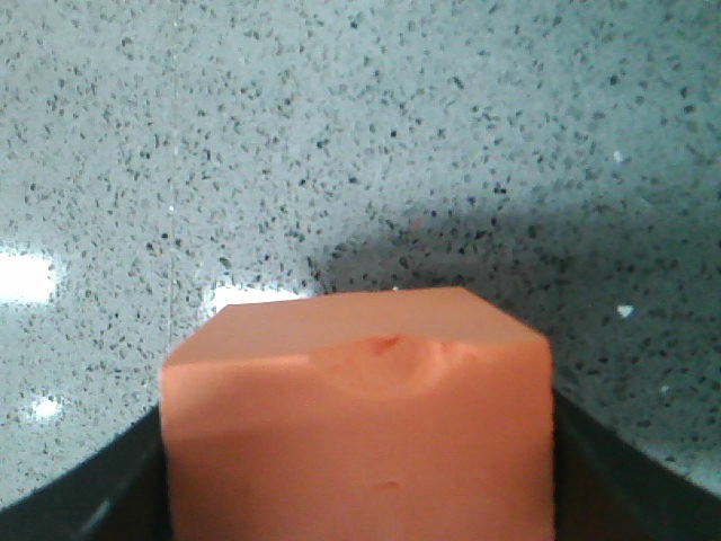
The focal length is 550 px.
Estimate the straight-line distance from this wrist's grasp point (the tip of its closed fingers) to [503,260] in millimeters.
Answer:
51

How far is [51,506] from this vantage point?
66 millimetres

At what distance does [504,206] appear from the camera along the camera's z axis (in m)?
0.137

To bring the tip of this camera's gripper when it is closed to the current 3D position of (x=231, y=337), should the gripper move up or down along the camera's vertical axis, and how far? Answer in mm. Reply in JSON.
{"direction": "up", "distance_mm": 19}

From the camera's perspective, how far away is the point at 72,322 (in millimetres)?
175

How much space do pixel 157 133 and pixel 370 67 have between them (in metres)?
0.065

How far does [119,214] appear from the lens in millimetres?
166

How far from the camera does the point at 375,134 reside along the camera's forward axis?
0.144 metres

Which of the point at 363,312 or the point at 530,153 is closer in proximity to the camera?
the point at 363,312

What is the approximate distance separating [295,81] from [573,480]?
0.117 metres

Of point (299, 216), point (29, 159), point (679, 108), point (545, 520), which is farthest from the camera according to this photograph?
point (29, 159)

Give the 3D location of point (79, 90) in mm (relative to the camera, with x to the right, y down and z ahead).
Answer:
(-85, -50, 165)

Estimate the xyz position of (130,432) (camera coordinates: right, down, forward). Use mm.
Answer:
(-36, 26, 84)

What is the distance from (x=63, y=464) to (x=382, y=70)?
0.160 m

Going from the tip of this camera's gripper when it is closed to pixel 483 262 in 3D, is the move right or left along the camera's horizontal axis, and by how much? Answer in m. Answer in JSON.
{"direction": "right", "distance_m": 0.029}

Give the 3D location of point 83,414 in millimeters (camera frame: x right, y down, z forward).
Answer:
(-90, 50, 177)

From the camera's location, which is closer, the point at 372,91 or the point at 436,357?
the point at 436,357

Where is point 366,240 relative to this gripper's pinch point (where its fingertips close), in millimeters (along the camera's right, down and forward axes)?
(0, -37, 30)

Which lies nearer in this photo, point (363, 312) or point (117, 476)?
point (117, 476)

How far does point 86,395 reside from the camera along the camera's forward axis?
0.176 meters

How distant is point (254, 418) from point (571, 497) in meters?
0.043

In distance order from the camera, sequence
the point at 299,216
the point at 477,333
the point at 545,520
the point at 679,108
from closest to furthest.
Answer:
1. the point at 545,520
2. the point at 477,333
3. the point at 679,108
4. the point at 299,216

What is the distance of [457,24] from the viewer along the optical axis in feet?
0.446

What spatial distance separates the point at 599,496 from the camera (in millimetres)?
72

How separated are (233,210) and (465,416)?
9.9cm

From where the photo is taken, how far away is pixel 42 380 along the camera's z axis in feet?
0.591
